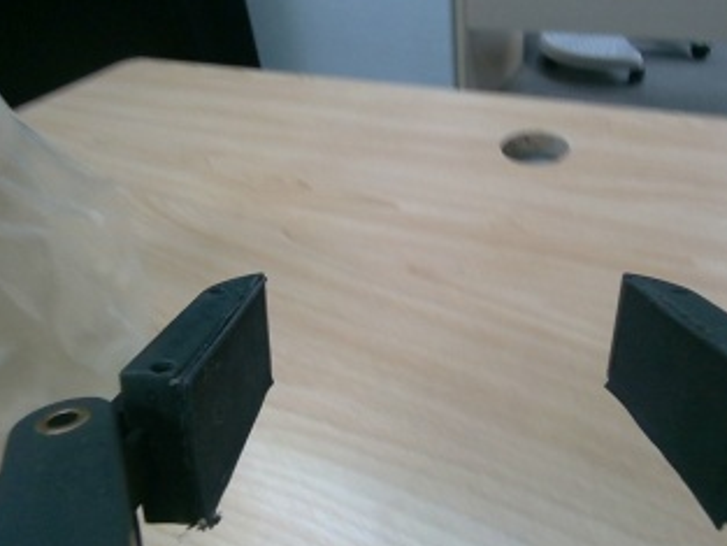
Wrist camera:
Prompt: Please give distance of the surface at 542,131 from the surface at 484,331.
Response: Around 8.3 in, point to point.

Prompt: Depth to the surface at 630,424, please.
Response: Its depth is about 7.7 in.

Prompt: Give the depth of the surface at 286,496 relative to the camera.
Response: Roughly 7.8 in.

